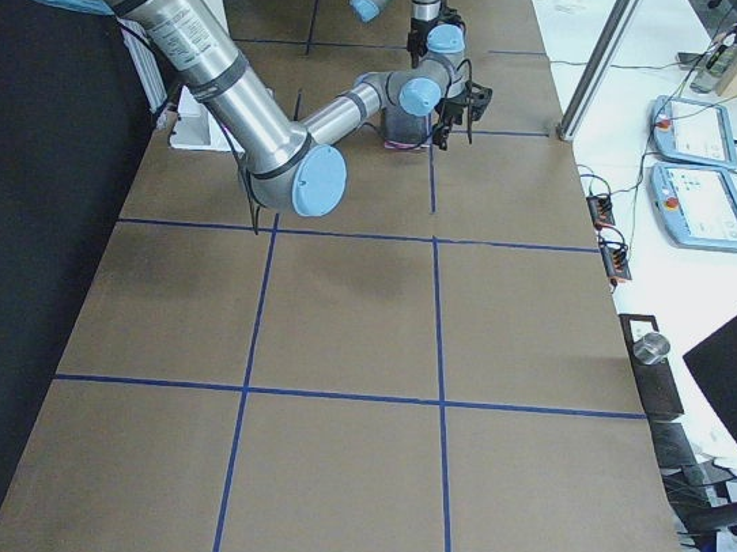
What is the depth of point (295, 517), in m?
0.892
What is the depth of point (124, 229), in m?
1.257
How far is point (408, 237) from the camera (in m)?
1.244
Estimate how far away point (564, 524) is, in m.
0.886
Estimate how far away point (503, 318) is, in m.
1.115
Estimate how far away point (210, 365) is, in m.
1.055
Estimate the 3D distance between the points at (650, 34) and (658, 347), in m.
1.439
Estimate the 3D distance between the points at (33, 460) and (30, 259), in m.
0.404
